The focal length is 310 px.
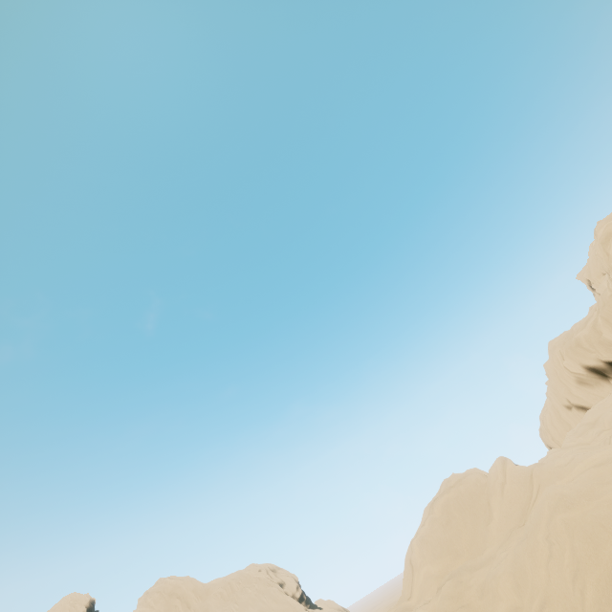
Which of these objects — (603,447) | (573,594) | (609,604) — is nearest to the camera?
(609,604)

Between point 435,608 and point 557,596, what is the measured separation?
677 cm

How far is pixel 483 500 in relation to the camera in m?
17.3

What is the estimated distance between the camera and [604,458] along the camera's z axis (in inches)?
515

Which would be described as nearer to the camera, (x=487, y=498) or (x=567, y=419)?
(x=487, y=498)

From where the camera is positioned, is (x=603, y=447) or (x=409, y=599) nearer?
(x=603, y=447)

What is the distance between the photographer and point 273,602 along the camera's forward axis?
2245 inches

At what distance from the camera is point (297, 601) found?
186 ft

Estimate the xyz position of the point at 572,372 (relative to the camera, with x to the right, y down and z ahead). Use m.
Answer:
(22.56, 5.63, 25.92)

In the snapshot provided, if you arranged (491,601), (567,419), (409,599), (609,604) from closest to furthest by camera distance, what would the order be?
(609,604) < (491,601) < (409,599) < (567,419)

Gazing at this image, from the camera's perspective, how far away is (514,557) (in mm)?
13008

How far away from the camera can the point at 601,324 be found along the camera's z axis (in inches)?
940

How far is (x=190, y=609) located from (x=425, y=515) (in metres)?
69.2

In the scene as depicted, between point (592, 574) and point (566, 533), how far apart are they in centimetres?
131

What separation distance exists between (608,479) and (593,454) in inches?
77.2

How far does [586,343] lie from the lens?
24609 mm

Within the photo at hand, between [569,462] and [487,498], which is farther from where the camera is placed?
[487,498]

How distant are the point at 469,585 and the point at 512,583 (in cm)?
249

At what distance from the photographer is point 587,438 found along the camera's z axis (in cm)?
1950

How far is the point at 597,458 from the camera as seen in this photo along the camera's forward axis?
43.8 ft

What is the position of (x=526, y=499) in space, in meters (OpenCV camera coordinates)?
(10.90, 9.58, 15.13)

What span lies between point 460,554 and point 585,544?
8218 mm

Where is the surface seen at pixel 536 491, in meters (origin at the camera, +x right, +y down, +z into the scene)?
(11.15, 8.93, 14.77)
